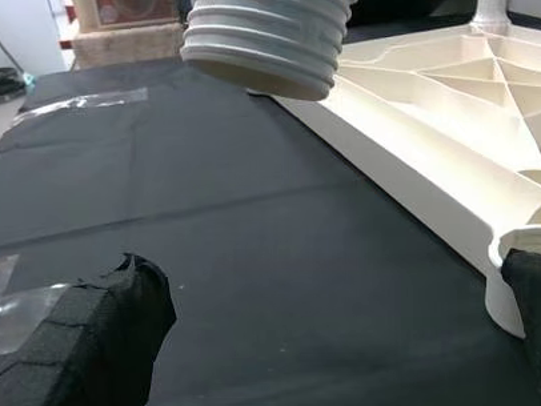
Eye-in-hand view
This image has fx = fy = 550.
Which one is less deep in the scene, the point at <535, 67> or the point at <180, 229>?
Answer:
The point at <180, 229>
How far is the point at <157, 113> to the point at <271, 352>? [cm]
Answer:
About 45.1 centimetres
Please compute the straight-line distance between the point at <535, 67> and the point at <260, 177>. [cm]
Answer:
About 38.8 centimetres
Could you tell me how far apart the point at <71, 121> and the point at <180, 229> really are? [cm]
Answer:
About 34.0 centimetres
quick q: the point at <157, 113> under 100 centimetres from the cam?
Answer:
Yes
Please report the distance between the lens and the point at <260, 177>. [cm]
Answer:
About 47.2 centimetres
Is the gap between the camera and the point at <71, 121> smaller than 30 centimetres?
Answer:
No
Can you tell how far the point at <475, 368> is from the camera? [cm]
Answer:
About 24.9 centimetres
